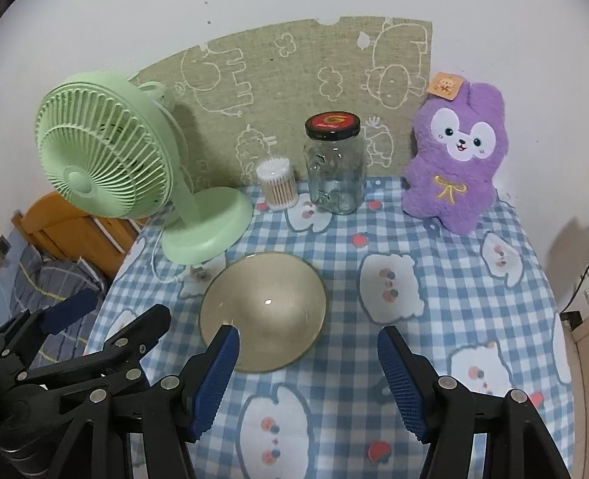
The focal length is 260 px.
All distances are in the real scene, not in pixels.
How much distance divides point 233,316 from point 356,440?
17.7 centimetres

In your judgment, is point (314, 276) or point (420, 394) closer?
point (420, 394)

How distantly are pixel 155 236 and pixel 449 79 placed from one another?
1.792 feet

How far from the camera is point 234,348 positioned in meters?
0.104

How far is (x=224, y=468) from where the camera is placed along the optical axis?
183mm

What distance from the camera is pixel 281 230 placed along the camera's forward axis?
1.285 ft

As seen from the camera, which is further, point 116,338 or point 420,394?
point 116,338

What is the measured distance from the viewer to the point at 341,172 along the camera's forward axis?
335 millimetres

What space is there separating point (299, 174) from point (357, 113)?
0.147 m

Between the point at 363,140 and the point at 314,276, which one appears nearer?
the point at 314,276

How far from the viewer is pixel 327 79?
325 mm

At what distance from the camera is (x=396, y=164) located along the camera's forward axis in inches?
16.05

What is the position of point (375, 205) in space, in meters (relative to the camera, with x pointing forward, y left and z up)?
(0.391, -0.125, 0.054)

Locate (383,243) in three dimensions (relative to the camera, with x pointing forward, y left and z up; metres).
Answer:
(0.339, -0.119, -0.005)

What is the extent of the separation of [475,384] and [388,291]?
15.1cm

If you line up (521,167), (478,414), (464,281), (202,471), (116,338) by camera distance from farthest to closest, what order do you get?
(521,167)
(464,281)
(202,471)
(116,338)
(478,414)

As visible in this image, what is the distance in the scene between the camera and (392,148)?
389mm

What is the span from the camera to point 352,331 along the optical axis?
267 millimetres

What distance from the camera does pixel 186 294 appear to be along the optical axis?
13.56 inches

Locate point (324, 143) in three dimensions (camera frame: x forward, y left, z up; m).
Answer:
(0.311, -0.036, 0.121)

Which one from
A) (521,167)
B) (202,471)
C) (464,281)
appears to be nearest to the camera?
(202,471)

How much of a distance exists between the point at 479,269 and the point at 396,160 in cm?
22.2

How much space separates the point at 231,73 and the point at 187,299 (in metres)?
0.336
